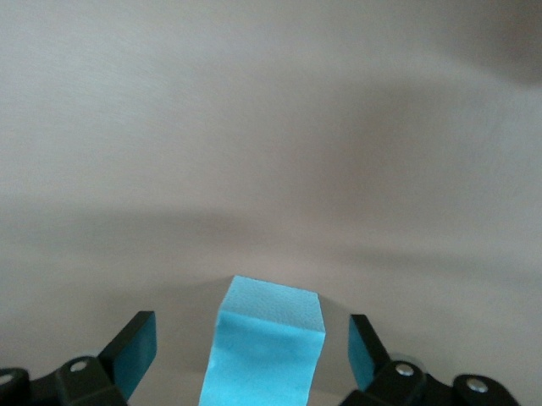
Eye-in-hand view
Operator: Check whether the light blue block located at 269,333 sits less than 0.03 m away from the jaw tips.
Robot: yes
